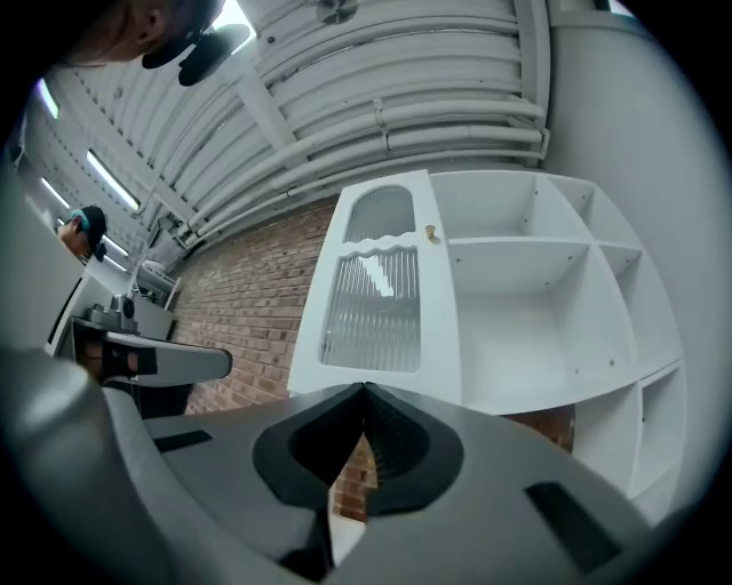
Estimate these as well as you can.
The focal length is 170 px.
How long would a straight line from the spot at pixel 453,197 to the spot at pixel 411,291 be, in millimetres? That's roughly 460 millimetres.
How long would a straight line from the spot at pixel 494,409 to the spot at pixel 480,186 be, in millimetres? That's roughly 680 millimetres.
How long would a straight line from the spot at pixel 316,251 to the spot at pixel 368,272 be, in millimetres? That's roughly 682 millimetres.
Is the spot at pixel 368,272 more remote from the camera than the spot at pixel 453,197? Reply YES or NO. NO.
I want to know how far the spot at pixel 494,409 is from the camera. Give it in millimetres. Roughly 342 millimetres from the viewpoint.
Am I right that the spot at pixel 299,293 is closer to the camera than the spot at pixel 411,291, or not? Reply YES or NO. NO.
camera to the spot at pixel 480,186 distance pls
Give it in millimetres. Close to 462 millimetres.
